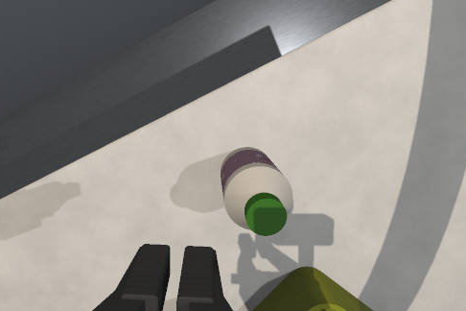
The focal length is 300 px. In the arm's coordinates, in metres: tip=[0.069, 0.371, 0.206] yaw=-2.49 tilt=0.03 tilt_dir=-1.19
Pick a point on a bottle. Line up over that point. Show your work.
Bottle: at (255, 191)
Spot straight below the gripper: (197, 147)
Offset right in the picture ~ 0.049 m
Offset up in the picture ~ -0.013 m
Picture right, in the arm's axes = (cos(yaw), sin(yaw)) = (cos(-2.49), sin(-2.49)) = (-0.795, -0.606)
Picture up, in the arm's axes = (-sin(yaw), cos(yaw)) = (0.606, -0.795)
Move = offset right * picture right + offset up * picture up = 0.049 * (-0.795, -0.606) + (-0.013) * (0.606, -0.795) = (-0.047, -0.019) m
Target = tip + move = (0.069, 0.371) + (-0.047, -0.019) = (0.022, 0.352) m
Length of the move = sqrt((-0.047)**2 + (-0.019)**2) = 0.051 m
Lined up before moving (within 0.02 m)? 0.051 >= 0.02, so no
